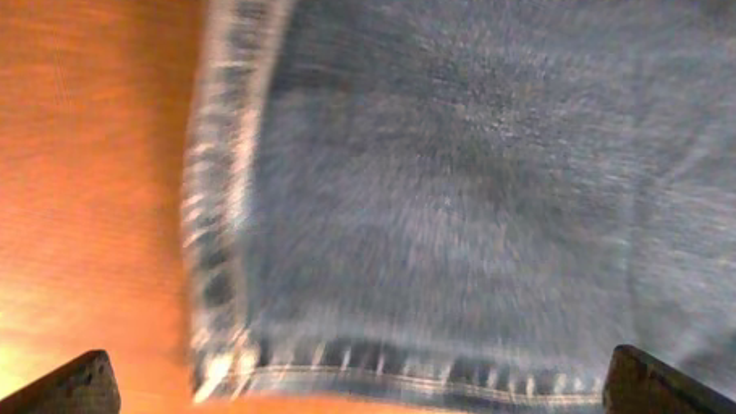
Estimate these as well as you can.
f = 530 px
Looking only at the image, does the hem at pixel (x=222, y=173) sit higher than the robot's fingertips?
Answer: yes
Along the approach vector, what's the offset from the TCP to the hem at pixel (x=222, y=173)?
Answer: 8.2 centimeters
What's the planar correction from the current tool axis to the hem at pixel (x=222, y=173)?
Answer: 4.5 centimeters to the left / 0.3 centimeters up
